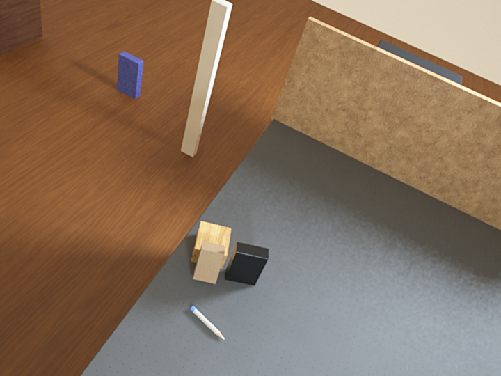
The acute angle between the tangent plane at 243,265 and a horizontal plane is 90°.
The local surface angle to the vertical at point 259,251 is 90°.
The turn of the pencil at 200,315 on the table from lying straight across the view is 40°.
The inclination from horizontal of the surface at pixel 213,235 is 0°.
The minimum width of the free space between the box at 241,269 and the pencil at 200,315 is 4.1 in.
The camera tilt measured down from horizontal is 43°.
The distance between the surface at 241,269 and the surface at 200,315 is 5.2 in.
